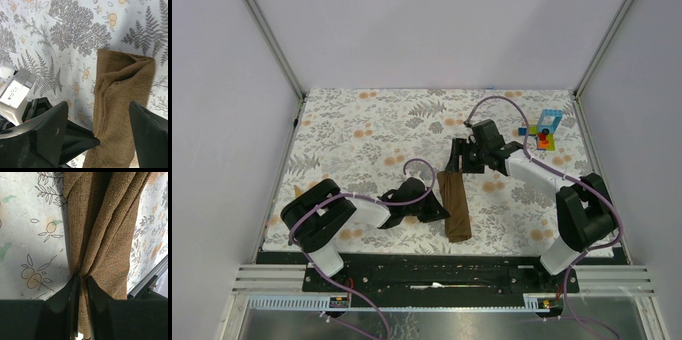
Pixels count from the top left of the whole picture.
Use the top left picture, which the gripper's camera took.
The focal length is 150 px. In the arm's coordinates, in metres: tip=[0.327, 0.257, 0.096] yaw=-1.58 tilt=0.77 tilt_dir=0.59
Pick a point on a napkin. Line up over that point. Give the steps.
Napkin: pixel (124, 84)
Spot straight below the gripper: (122, 87)
Gap right in the image ≈ 0.002 m
Gap up in the image ≈ 0.005 m
Image right, in the arm's axes = (cos(yaw), sin(yaw)) = (cos(-1.58), sin(-1.58)) = (-0.009, -1.000)
Image up, in the arm's axes = (-sin(yaw), cos(yaw)) = (1.000, -0.009)
Move = gap right × image right + gap up × image up = 0.002 × (-0.009, -1.000) + 0.005 × (1.000, -0.009) = (0.005, -0.002) m
New position = tip + move = (0.327, 0.257) + (0.005, -0.002) = (0.332, 0.255) m
Distance to move = √(0.005² + (-0.002)²) = 0.005 m
Lined up already (within 0.02 m)? 0.005 < 0.02, so yes
